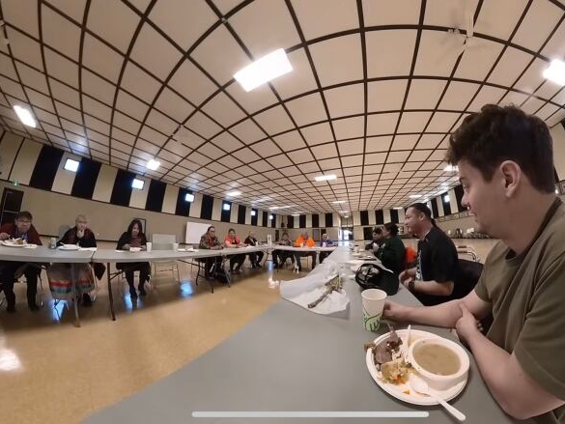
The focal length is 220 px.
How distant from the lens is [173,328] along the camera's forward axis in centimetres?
254

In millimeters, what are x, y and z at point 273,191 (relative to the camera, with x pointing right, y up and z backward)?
(-167, 773, -8566)

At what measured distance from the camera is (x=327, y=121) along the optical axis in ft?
12.5

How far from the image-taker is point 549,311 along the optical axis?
40 cm

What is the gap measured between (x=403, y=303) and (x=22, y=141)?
951 cm

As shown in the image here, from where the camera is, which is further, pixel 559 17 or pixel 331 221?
pixel 331 221

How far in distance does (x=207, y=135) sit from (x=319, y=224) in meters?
10.8

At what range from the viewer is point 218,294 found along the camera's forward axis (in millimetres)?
3908

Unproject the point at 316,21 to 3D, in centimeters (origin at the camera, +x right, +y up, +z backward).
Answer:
(39, 199, -228)

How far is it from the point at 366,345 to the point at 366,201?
399 inches

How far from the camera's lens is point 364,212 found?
12999 millimetres

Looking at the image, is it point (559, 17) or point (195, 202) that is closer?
point (559, 17)

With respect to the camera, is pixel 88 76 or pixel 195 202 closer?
pixel 88 76

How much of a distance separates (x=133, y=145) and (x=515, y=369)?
22.4 ft

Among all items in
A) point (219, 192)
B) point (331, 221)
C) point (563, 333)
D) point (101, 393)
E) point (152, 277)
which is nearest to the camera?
point (563, 333)

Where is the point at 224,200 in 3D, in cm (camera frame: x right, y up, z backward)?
(-263, 58, -1154)

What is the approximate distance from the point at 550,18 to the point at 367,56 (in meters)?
1.82

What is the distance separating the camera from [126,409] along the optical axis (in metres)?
0.56

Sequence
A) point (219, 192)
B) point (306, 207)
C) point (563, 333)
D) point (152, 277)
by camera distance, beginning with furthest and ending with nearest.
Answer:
point (306, 207) → point (219, 192) → point (152, 277) → point (563, 333)

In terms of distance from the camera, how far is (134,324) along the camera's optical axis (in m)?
2.69

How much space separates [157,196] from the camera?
29.3ft

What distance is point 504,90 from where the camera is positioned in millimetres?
2762

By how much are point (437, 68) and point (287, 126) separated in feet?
7.89
